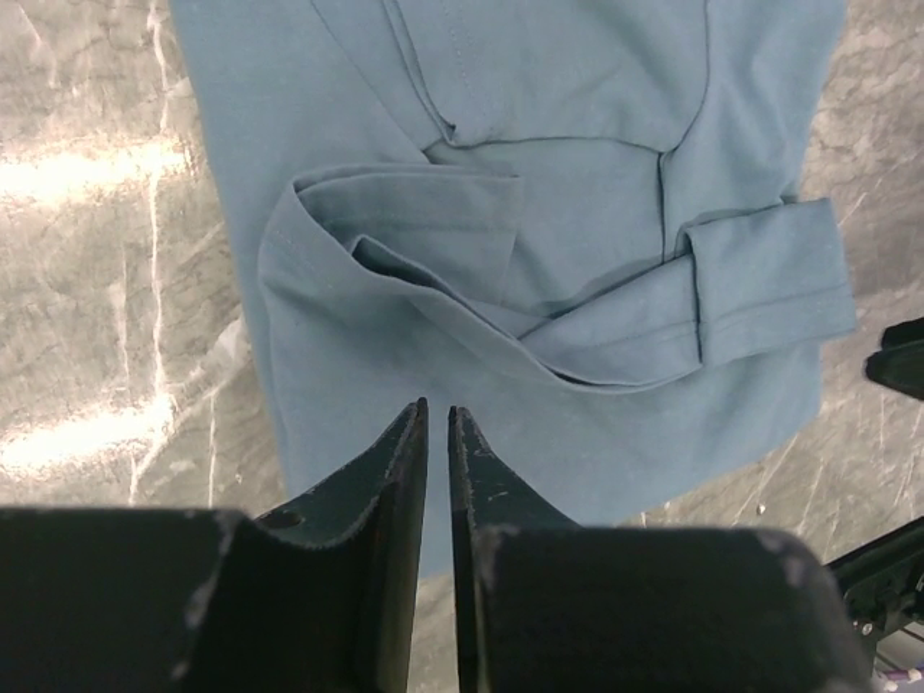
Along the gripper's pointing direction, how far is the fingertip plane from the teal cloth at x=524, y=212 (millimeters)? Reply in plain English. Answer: Along where the gripper points, the separation between its tips and the teal cloth is 130 mm.
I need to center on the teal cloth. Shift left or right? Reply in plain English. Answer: In the photo, the teal cloth is found to the right of the gripper.
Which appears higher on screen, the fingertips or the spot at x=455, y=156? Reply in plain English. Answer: The spot at x=455, y=156 is higher in the photo.
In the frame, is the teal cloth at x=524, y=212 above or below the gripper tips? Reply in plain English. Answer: In the frame, the teal cloth at x=524, y=212 is above the gripper tips.
